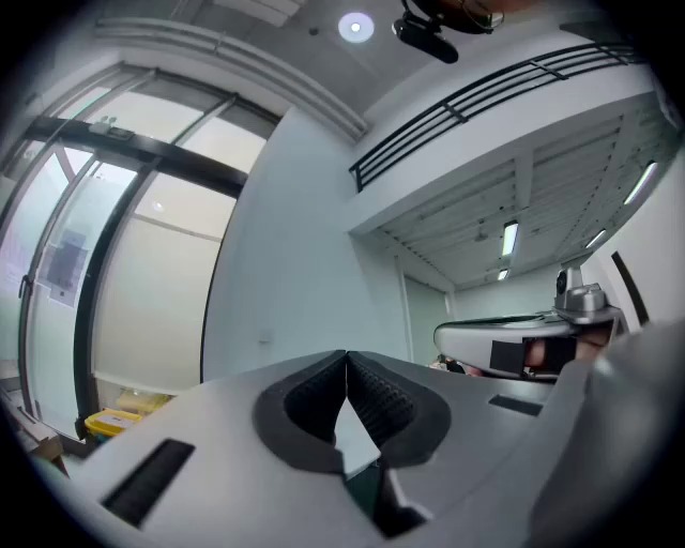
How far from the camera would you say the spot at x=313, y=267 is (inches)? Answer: 54.5 in
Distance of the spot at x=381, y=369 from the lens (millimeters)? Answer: 74 mm
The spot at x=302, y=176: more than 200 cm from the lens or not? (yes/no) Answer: No
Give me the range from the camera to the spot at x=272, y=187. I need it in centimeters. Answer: 128.5 cm
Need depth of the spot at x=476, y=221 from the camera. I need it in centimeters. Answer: 196.3 cm
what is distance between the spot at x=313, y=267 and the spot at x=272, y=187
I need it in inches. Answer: 32.0 in
